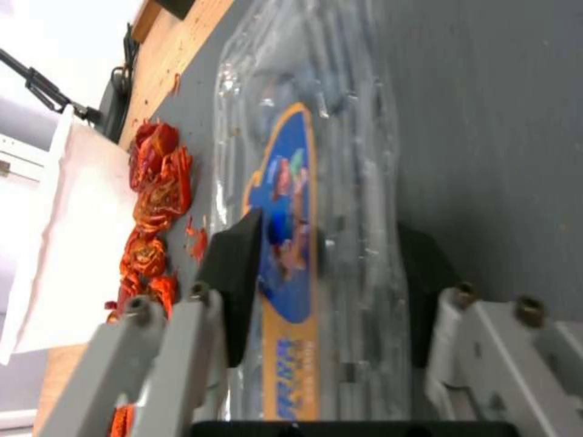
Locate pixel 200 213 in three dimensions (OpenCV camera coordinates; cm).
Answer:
(-7.8, -0.5, 25.2)

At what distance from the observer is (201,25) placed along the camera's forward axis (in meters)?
0.347

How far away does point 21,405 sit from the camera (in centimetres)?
63.1

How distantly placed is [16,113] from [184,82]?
75.8 centimetres

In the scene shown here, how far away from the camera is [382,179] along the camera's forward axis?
0.424ft

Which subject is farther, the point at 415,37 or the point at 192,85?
the point at 192,85

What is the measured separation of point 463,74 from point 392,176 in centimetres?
4.0

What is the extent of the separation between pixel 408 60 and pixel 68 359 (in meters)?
0.619

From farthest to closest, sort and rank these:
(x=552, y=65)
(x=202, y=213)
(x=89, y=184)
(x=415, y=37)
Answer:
(x=89, y=184)
(x=202, y=213)
(x=415, y=37)
(x=552, y=65)

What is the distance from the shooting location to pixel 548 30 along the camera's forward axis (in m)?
0.099

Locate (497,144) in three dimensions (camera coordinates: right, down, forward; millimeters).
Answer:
(73, -21, 104)

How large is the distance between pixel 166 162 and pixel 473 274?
28.1cm

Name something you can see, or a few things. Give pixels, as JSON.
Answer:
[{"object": "clear box", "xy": [364, 181]}]

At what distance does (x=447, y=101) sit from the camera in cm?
11.9

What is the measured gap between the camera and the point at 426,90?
0.127m

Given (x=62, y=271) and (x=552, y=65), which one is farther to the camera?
(x=62, y=271)

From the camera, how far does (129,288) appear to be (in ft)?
0.921

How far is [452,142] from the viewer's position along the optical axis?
0.115 metres
